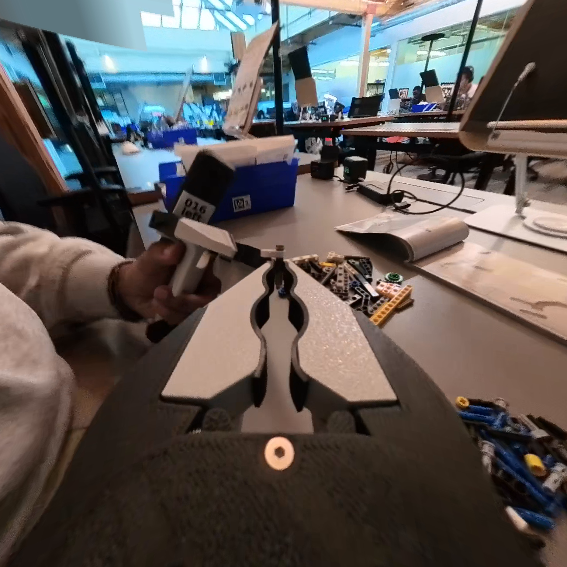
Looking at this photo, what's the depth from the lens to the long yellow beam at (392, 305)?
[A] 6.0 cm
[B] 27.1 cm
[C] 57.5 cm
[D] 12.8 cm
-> [B]
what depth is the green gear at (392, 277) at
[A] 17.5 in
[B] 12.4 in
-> [B]
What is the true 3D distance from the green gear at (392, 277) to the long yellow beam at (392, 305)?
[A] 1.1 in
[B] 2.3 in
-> [B]
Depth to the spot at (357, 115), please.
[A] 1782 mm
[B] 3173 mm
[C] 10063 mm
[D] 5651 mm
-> [B]
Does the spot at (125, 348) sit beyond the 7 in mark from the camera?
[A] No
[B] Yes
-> [B]
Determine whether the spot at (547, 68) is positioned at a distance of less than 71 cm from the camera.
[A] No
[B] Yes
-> [B]
